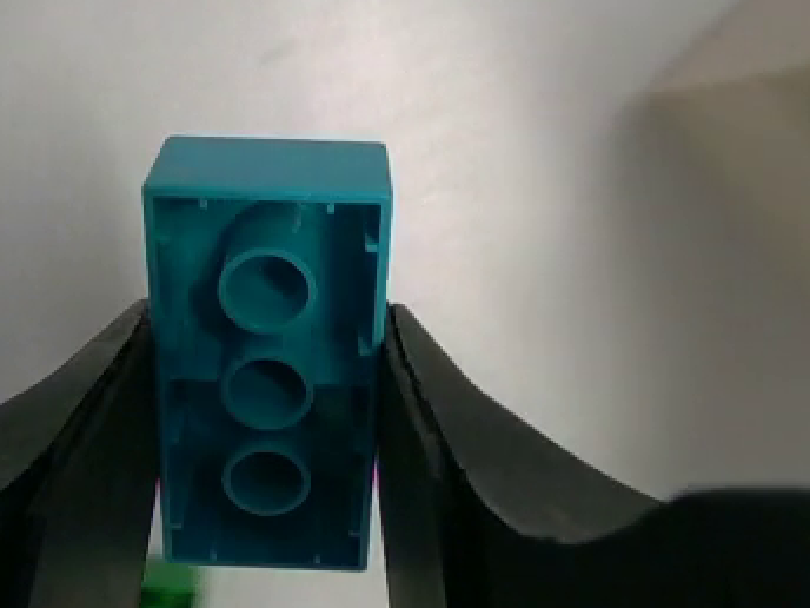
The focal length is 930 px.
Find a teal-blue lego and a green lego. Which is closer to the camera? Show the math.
Teal-blue lego: pixel (267, 229), depth ≈ 12.3 cm
Green lego: pixel (166, 604), depth ≈ 31.2 cm
Compare the depths: 12.3 < 31.2
Closer to the camera: teal-blue lego
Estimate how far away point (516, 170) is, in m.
0.332
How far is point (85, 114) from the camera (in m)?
0.314
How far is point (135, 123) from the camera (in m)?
0.316
